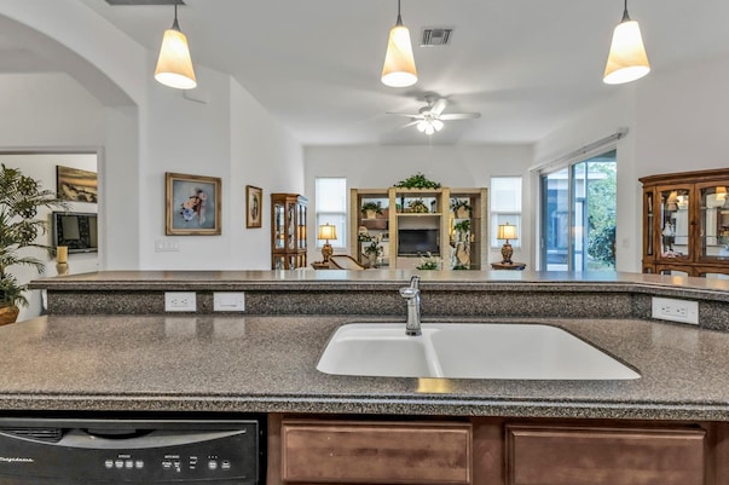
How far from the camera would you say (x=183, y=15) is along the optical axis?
2.93 metres

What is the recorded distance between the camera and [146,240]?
143 inches

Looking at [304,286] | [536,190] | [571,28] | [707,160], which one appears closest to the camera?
[304,286]

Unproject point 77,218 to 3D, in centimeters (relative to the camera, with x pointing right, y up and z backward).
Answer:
(-423, 36, -596)

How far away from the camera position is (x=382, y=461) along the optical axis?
884 mm

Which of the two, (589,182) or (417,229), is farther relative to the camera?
(417,229)

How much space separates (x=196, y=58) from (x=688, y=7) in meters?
3.94

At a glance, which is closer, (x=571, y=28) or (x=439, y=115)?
(x=571, y=28)

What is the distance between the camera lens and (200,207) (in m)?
3.89

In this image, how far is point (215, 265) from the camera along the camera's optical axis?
403cm

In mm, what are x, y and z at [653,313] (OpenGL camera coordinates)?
(1088, -268, -1511)

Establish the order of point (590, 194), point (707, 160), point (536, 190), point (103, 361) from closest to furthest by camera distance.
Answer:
point (103, 361) < point (707, 160) < point (590, 194) < point (536, 190)

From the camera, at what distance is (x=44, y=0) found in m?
2.61

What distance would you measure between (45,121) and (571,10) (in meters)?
4.74

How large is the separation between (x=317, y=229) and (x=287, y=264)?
2116 millimetres

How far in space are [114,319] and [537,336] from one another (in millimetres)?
1626

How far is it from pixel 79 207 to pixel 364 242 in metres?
4.46

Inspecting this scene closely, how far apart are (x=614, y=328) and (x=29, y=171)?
6562 mm

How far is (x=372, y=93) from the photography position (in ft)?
15.0

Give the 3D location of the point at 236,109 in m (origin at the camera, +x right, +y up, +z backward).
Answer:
(-1.34, 1.39, -4.20)

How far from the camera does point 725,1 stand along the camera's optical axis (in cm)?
279

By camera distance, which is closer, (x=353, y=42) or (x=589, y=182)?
(x=353, y=42)

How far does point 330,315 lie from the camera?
164 centimetres
